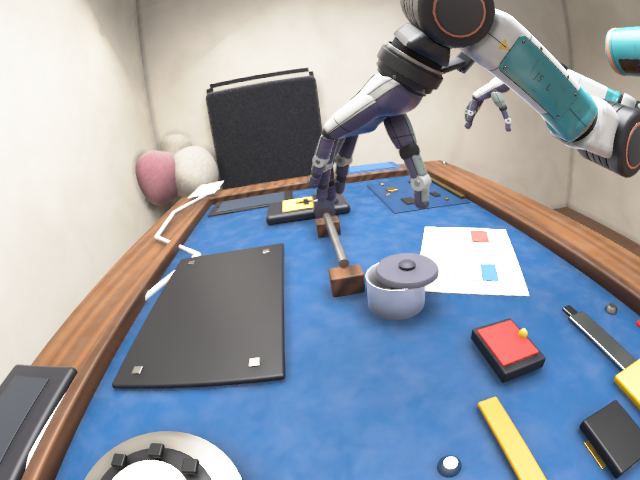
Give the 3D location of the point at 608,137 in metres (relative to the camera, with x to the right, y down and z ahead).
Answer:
(0.350, -0.124, 0.270)

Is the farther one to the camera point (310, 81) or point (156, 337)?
point (310, 81)

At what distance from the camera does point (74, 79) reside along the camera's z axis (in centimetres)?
109.3

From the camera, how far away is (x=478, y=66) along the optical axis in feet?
6.811

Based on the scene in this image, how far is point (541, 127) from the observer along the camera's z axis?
7.560 ft

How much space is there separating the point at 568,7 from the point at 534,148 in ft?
4.880

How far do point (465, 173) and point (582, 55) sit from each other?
232.6cm

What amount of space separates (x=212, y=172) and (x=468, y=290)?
1.857m

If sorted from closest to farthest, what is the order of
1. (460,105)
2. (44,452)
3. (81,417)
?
(44,452)
(81,417)
(460,105)

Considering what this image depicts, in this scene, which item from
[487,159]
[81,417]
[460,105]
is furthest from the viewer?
[487,159]

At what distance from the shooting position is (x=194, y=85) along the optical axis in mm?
1965

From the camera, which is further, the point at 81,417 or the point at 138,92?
the point at 138,92

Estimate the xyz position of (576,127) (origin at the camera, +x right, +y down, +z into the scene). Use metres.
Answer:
(0.284, -0.125, 0.266)

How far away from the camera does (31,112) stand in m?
0.827

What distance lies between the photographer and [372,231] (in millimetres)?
777

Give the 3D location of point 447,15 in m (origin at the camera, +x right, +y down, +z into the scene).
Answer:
(0.100, -0.176, 0.198)

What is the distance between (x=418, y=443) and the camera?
271 mm

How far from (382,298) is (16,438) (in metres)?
0.575

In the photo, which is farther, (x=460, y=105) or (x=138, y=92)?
(x=460, y=105)

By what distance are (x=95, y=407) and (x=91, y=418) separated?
21 mm

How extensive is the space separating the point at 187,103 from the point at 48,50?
3.843ft

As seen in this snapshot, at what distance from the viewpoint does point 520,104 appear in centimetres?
221.4

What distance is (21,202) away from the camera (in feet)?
2.610
